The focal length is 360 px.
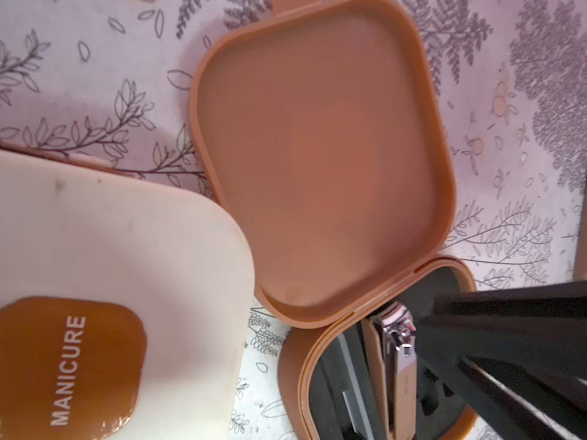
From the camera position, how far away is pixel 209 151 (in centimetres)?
12.7

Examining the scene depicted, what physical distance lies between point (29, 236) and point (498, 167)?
8.61 inches

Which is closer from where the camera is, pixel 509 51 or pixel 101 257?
pixel 101 257

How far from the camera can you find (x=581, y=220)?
0.258 m

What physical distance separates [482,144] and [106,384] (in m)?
0.201

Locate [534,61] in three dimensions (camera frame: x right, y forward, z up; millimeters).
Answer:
(127, 211, 78)

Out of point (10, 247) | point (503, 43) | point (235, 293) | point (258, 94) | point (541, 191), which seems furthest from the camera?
point (541, 191)

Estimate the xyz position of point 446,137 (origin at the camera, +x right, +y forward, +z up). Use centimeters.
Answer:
(7.4, 18.6, 3.7)

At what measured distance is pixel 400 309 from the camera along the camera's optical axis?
0.530ft

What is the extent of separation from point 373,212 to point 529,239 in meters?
0.128

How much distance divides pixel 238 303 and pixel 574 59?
9.38 inches

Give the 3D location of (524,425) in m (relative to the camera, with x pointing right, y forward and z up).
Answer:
(0.058, 0.092, -0.049)

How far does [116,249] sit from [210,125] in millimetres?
55

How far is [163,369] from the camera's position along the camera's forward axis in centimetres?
10.1

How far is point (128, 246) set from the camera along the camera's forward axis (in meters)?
0.093

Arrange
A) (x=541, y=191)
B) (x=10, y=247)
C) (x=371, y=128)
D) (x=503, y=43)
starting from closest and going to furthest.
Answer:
1. (x=10, y=247)
2. (x=371, y=128)
3. (x=503, y=43)
4. (x=541, y=191)

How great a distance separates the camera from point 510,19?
0.198m

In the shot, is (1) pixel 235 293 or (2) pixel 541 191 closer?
(1) pixel 235 293

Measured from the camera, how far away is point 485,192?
20.6cm

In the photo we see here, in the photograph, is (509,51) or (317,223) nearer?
(317,223)

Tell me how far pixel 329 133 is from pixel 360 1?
0.047 m

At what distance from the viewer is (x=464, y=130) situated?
19.2 cm

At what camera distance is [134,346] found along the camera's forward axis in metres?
0.096
